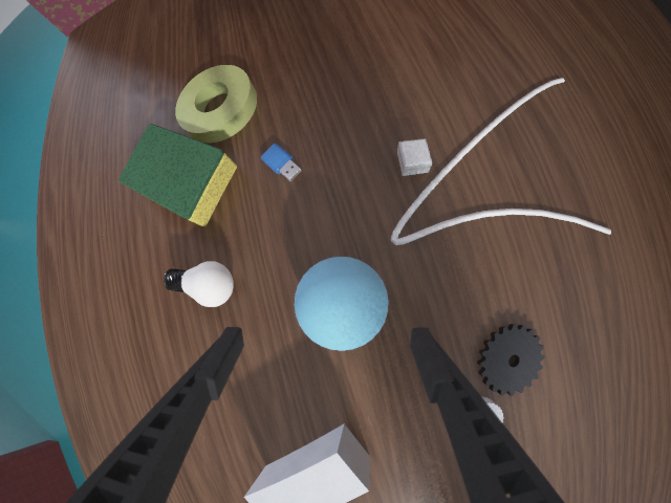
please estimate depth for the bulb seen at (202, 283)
Along the camera's viewing axis, the bulb seen at (202, 283) is 20.3cm out.

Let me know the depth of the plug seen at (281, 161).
As far as I can tell, the plug seen at (281, 161) is 23.5cm from the camera.

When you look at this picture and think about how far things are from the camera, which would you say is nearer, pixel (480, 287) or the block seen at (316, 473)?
Out of pixel (480, 287) and the block seen at (316, 473), closest to the camera is the block seen at (316, 473).

